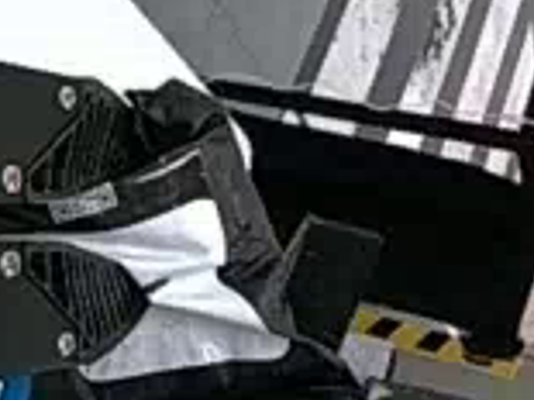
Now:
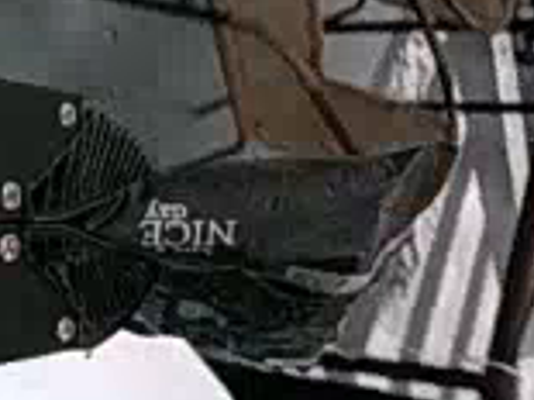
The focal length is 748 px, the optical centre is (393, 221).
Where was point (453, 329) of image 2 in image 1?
[486, 97]
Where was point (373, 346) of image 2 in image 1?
[405, 105]
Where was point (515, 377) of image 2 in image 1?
out of view
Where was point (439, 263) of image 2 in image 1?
[476, 27]
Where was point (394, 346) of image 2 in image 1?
[425, 111]
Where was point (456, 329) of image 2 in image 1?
[489, 97]
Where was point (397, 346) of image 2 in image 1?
[429, 112]
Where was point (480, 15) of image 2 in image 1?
out of view
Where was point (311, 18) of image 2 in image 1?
out of view
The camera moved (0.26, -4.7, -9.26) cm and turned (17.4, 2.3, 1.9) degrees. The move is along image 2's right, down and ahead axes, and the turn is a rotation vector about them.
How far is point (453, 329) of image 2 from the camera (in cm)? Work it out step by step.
Same point in image 1: (486, 97)
Lens distortion: small
Corrected for the turn = (486, 97) rotated by (-17.4, -2.3, -1.9) degrees = (455, 323)
Shift in y = 323 − 329 = -6 px, too small to triangulate
Depth by eye ≈ 468.5 cm
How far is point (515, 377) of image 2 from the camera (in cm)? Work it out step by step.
Same point in image 1: out of view, so can't triangulate
Depth by eye ≈ 135.9 cm
